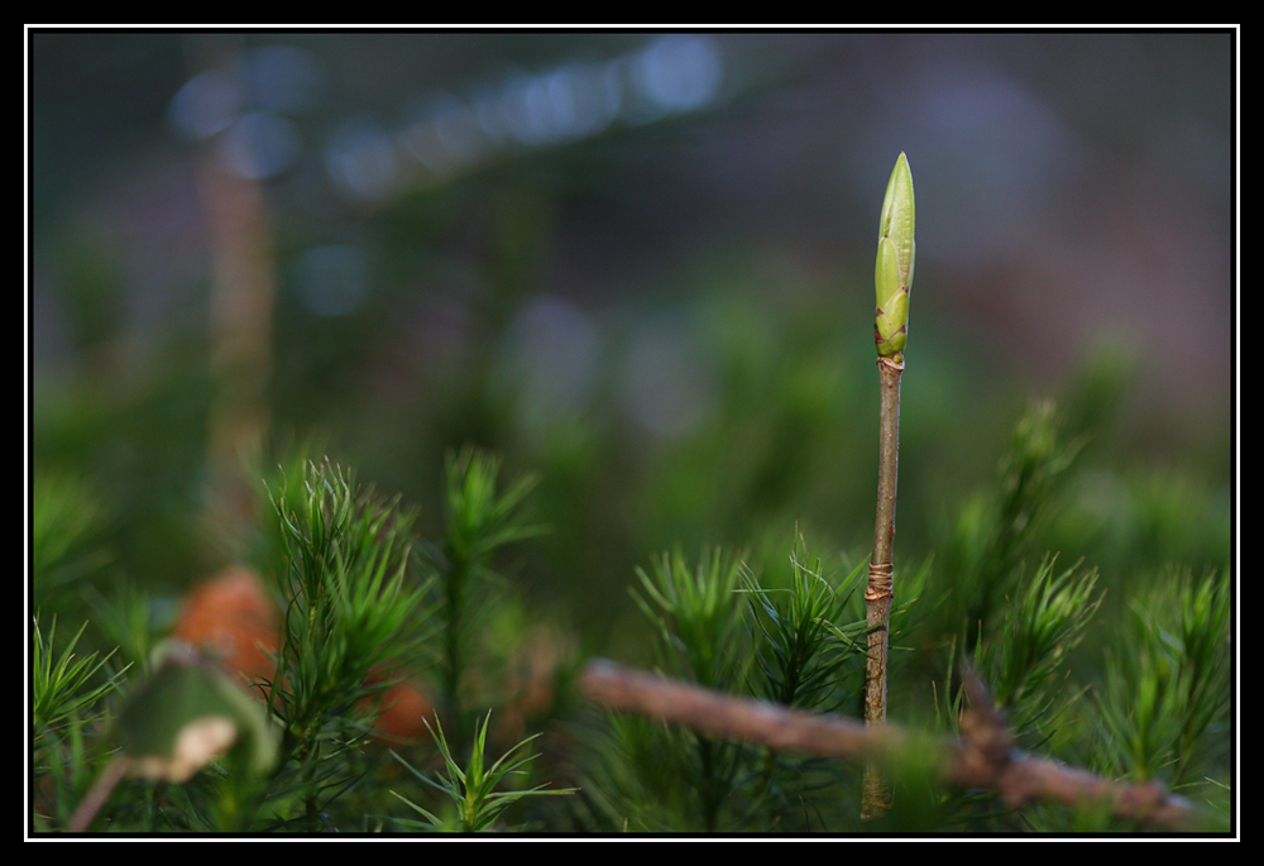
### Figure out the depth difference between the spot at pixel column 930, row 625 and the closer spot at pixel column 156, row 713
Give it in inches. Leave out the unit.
1.5

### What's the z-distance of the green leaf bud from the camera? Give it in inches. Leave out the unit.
3.5

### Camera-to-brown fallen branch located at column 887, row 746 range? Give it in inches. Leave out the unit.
3.5

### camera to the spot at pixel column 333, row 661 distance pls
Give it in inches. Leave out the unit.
3.8

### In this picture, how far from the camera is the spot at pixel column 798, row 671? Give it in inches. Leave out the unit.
4.0

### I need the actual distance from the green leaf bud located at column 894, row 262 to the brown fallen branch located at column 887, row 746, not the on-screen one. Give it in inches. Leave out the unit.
1.8

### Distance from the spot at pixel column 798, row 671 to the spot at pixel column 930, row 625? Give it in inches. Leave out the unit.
1.3

